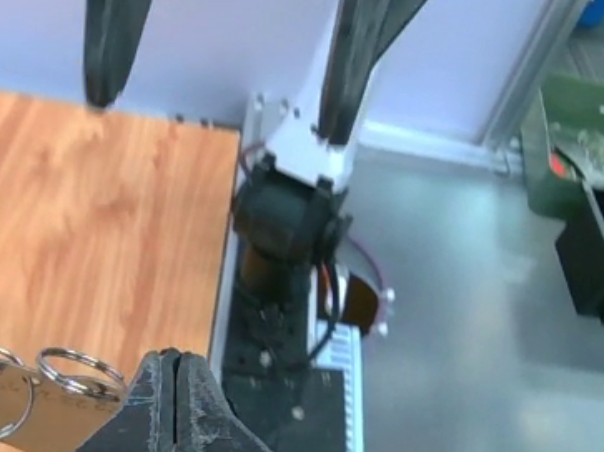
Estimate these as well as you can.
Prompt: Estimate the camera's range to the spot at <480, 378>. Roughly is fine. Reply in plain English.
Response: The depth of the spot at <480, 378> is 653 millimeters.

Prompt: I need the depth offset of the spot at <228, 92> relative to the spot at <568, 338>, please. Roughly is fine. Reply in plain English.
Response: The spot at <228, 92> is farther from the camera than the spot at <568, 338> by 171 millimeters.

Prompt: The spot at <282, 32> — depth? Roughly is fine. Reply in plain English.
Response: The camera sees the spot at <282, 32> at a depth of 835 millimeters.

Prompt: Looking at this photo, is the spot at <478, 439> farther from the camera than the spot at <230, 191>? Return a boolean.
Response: false

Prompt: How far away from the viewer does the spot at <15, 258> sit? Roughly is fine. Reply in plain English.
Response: Looking through the camera, the spot at <15, 258> is about 628 millimeters away.

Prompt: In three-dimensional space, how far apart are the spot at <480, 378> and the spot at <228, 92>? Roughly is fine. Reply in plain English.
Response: Going straight from the spot at <480, 378> to the spot at <228, 92> covers 449 millimeters.

